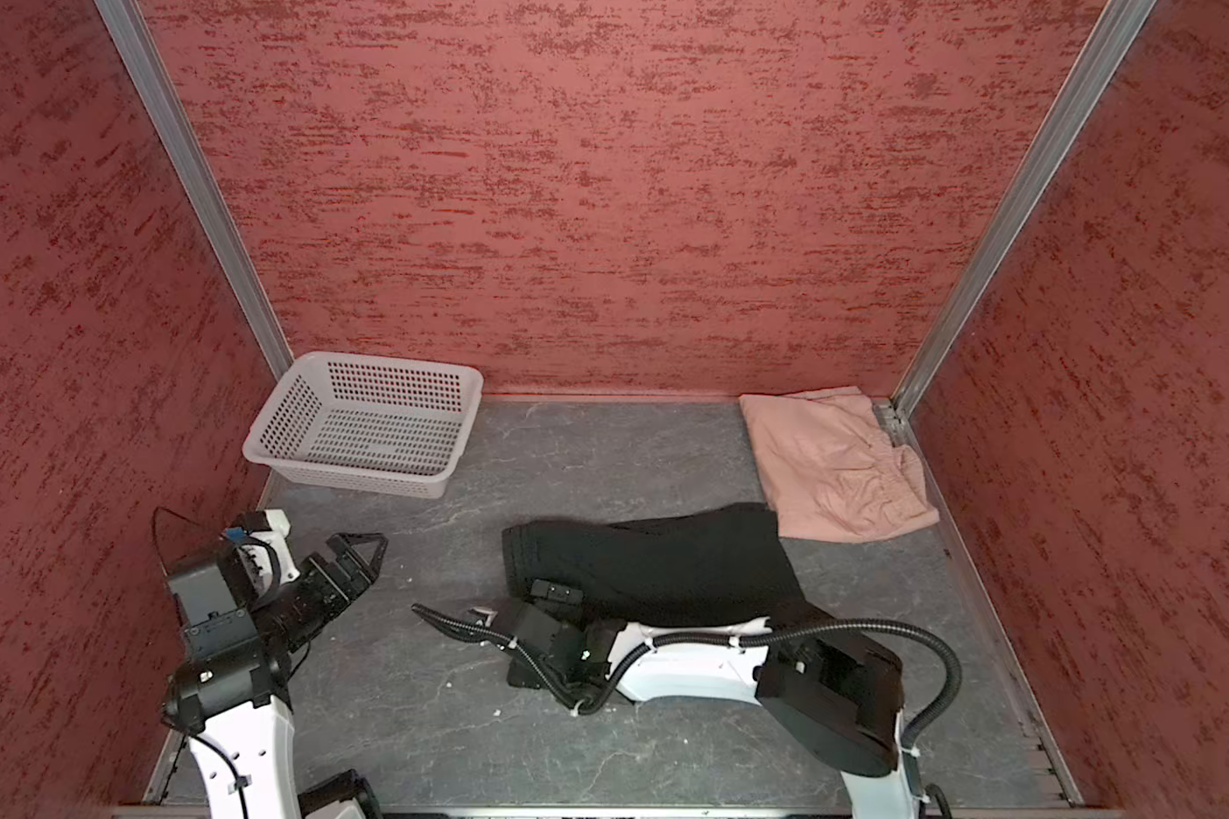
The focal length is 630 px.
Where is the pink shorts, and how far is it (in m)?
(830, 471), 1.102 m
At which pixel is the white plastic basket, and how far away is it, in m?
(390, 424), 1.188 m
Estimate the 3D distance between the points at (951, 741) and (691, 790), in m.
0.360
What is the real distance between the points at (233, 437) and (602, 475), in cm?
61.9
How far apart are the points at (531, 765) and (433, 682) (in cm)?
17.6
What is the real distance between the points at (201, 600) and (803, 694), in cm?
49.9
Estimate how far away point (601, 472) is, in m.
1.130
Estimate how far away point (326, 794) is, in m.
0.659
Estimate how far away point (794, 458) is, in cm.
111.3
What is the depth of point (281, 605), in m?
0.621
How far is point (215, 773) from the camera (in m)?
0.459
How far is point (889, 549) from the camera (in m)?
1.026
